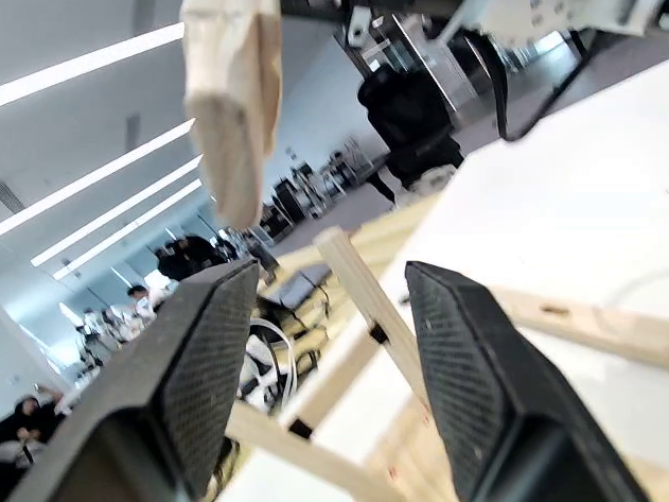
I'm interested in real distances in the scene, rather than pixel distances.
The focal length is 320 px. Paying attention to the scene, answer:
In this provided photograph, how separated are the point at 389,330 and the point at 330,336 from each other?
392mm

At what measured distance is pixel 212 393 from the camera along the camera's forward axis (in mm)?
69

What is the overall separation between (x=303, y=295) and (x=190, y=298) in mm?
924

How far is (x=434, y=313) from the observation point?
7.9cm

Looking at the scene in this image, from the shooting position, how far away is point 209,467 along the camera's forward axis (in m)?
0.069

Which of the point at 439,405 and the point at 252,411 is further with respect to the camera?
the point at 252,411

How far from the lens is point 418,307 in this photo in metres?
0.093

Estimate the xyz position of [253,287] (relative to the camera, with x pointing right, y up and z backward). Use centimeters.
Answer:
(-2.5, -1.1, -9.8)

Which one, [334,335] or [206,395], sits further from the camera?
[334,335]

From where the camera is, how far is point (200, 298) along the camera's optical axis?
0.225 ft

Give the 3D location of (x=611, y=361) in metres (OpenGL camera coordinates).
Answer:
(0.235, -0.094, -0.272)

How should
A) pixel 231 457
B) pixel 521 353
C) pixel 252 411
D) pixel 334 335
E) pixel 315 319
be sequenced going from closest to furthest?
pixel 521 353 → pixel 252 411 → pixel 231 457 → pixel 334 335 → pixel 315 319

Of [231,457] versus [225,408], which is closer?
[225,408]

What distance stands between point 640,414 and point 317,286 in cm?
79.8

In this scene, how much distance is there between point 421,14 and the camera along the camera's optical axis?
215mm

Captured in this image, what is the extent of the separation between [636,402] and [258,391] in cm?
54.8

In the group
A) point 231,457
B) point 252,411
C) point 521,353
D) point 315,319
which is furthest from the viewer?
point 315,319

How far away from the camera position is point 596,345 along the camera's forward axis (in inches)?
11.18

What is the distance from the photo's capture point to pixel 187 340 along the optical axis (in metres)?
0.059

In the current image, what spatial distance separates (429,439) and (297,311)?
0.659m

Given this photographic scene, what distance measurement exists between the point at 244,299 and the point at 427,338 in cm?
5.1

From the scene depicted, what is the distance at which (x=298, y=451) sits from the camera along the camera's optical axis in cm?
24.3

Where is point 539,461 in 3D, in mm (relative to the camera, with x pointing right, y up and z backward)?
(32, -33, -49)
